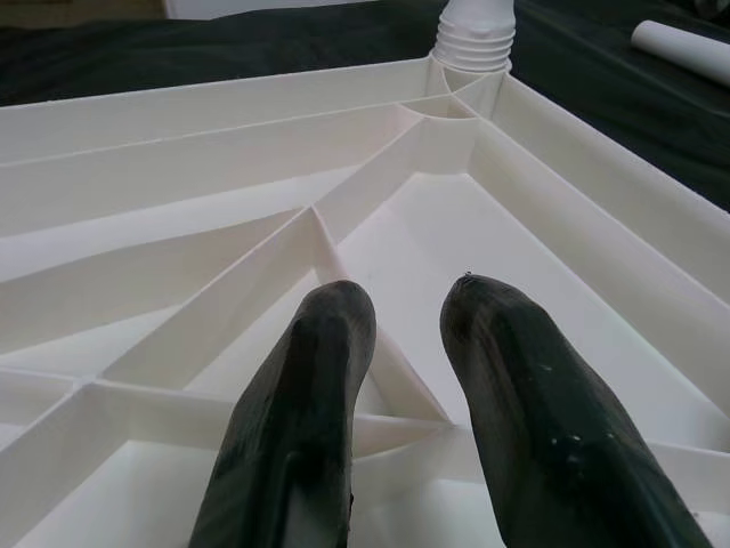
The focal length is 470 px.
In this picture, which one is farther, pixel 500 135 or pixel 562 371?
pixel 500 135

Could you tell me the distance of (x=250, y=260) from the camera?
0.523 feet

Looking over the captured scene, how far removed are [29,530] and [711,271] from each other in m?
0.237

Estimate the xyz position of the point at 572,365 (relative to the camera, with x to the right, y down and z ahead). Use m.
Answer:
(0.028, 0.013, 0.063)

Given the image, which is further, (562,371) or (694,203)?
(694,203)

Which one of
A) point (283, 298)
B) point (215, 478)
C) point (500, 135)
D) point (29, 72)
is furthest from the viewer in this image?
point (29, 72)

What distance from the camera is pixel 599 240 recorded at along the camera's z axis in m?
0.196

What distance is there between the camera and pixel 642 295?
0.596 ft

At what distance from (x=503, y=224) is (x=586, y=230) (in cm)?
3.9

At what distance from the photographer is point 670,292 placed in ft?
0.563

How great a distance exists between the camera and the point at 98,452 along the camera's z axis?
4.97 inches

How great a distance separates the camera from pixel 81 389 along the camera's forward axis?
0.396 feet

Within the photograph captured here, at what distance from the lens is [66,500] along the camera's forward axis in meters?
0.122

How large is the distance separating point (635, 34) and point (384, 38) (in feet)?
0.792

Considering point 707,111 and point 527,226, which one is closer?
point 527,226

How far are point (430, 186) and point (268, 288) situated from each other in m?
0.118

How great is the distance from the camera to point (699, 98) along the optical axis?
0.346 m

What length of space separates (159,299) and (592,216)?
179 millimetres

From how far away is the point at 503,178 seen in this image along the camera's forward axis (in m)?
0.234

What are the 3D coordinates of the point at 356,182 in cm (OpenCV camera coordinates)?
(-0.5, -4.2, 21.0)

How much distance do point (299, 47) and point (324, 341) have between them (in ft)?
1.163

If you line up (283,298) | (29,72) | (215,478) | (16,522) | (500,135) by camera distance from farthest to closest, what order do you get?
1. (29,72)
2. (500,135)
3. (283,298)
4. (16,522)
5. (215,478)

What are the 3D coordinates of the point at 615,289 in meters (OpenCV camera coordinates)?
(0.104, 0.006, 0.193)
